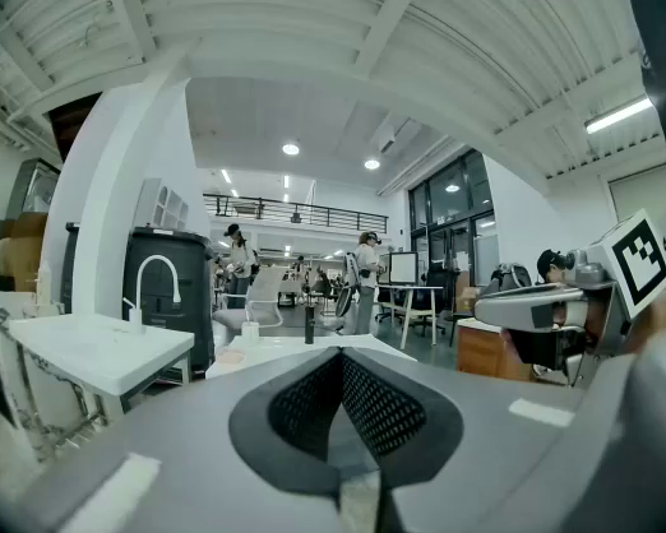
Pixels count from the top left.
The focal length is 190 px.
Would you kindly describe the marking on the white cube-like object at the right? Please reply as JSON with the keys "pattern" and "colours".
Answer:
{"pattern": "blocky square fiducial marker", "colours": ["black", "white"]}
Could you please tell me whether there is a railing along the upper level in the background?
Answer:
Yes, there is.
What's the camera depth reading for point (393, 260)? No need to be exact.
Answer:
8ft.
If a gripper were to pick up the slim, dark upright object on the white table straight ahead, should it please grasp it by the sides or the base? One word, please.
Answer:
Sides
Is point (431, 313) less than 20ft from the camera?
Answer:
Yes.
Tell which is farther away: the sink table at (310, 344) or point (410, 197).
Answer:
Point (410, 197).
